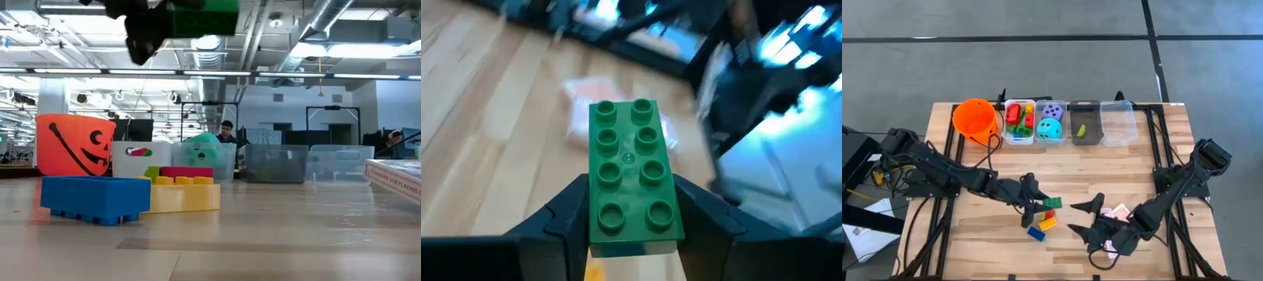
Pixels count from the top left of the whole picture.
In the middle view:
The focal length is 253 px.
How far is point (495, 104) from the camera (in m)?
0.347
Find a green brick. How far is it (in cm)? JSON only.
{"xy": [632, 167], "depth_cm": 9.7}
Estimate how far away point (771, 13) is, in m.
0.183
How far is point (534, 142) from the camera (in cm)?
32.9
